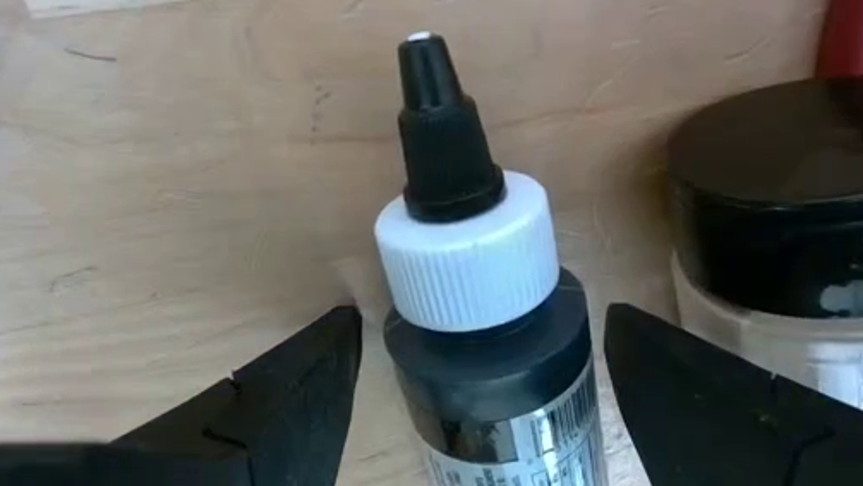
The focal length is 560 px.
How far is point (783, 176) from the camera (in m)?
0.086
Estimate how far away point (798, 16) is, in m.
0.109
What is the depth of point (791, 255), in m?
0.083
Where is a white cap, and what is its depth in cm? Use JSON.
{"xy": [472, 267], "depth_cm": 7.9}
